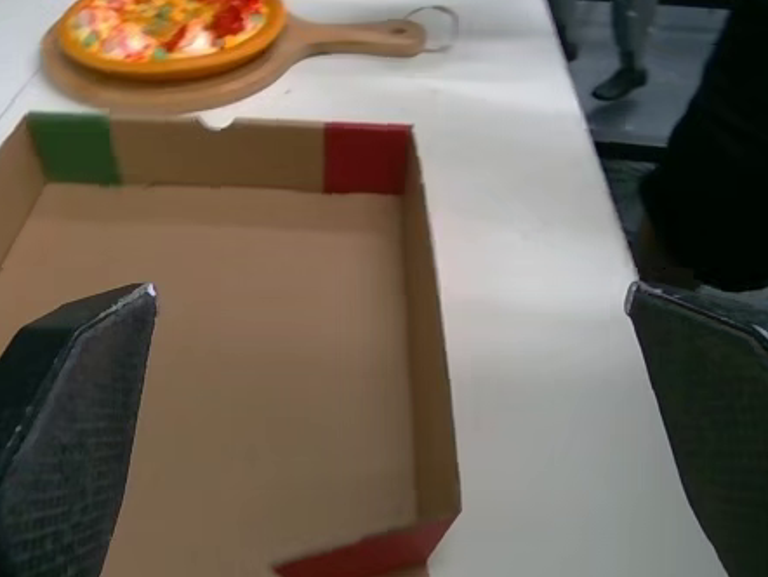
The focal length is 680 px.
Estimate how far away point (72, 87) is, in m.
0.453
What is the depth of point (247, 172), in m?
0.381
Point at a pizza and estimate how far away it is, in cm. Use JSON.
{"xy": [164, 14], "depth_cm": 49.7}
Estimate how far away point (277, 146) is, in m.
0.366
